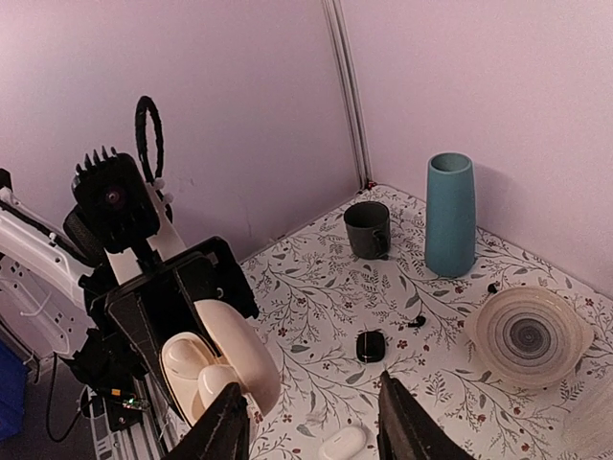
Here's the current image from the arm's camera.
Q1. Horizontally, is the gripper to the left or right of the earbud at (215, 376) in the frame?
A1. Right.

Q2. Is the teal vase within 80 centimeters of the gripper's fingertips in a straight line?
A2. Yes.

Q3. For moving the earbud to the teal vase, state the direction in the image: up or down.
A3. Up.

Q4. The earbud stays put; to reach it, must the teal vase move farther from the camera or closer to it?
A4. Closer.

